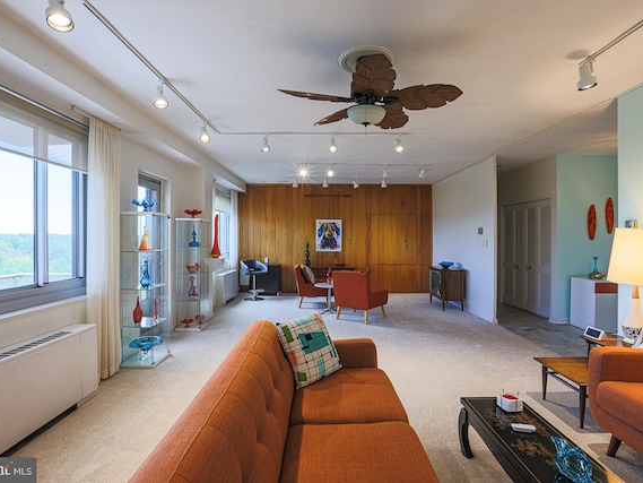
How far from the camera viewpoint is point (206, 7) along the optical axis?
2020mm

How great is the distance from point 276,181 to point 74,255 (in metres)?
5.35

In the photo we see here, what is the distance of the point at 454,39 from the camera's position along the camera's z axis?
234 centimetres

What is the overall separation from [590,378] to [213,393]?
2.50 m

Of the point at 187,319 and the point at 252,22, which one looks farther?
the point at 187,319

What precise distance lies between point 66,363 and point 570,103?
516 centimetres

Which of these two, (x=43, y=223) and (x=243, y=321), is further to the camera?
(x=243, y=321)

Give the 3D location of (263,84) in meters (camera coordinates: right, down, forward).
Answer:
(-0.52, -1.41, 3.03)

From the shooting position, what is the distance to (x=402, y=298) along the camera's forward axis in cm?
797

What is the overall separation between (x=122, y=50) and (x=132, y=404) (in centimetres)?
279

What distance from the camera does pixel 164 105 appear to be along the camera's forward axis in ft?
9.14

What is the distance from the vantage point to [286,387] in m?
1.87

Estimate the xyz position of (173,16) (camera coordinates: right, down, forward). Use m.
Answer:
(-0.93, -1.40, 2.11)

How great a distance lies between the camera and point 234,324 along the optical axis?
5.48m

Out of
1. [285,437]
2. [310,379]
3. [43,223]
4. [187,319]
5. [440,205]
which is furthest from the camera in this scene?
[440,205]

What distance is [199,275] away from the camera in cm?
526

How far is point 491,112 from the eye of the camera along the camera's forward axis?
3719 millimetres

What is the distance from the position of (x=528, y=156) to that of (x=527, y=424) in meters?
5.10

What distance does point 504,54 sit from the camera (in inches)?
100

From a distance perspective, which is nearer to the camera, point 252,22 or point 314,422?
point 314,422

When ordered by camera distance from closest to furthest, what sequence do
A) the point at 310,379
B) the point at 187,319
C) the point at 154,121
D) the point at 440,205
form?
the point at 310,379
the point at 154,121
the point at 187,319
the point at 440,205

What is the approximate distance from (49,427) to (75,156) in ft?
7.61

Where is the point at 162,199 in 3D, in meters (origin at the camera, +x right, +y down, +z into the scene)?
(-2.35, -0.62, 4.98)
